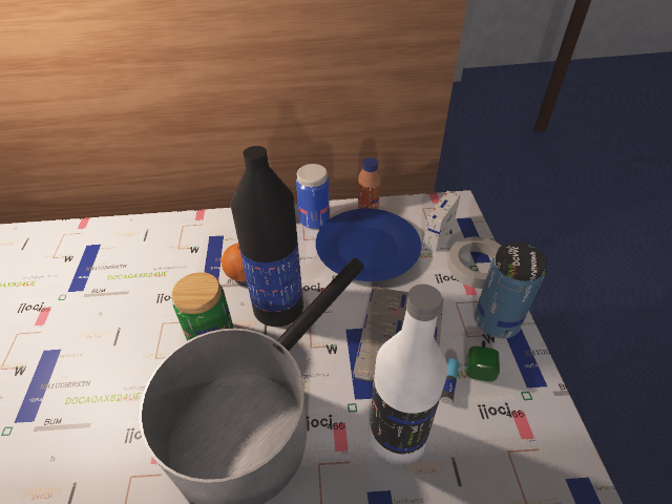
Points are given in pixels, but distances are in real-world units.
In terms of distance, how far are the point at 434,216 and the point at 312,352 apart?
1.071 ft

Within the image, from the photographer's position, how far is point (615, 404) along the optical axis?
146.0 cm

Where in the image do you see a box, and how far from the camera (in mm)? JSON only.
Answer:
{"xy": [441, 221], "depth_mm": 843}

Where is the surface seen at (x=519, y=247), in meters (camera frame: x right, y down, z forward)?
(0.260, -0.006, 0.688)

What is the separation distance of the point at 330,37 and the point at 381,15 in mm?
116

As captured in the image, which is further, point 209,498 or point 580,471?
point 580,471

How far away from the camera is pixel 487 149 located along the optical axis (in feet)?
7.98

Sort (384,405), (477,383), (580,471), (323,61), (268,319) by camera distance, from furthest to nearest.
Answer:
(323,61) > (268,319) > (477,383) > (580,471) > (384,405)

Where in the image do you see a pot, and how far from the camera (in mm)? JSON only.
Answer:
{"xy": [233, 410], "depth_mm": 666}

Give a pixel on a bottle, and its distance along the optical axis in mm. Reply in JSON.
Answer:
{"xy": [408, 382], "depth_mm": 480}

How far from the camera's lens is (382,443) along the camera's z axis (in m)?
0.59

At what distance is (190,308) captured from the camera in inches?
25.30

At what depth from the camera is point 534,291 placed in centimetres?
68.0

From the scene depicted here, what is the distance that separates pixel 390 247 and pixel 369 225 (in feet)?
0.23

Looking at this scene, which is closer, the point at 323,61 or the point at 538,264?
the point at 538,264

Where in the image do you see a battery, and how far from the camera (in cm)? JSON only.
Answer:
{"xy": [450, 381], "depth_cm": 68.4}

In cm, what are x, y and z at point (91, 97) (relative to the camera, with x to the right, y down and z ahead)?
(-56.6, -35.9, 104.9)

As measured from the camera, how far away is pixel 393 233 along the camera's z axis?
3.026 feet

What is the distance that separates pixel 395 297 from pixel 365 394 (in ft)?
0.60

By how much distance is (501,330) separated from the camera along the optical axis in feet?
2.42

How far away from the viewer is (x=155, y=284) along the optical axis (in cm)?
84.1
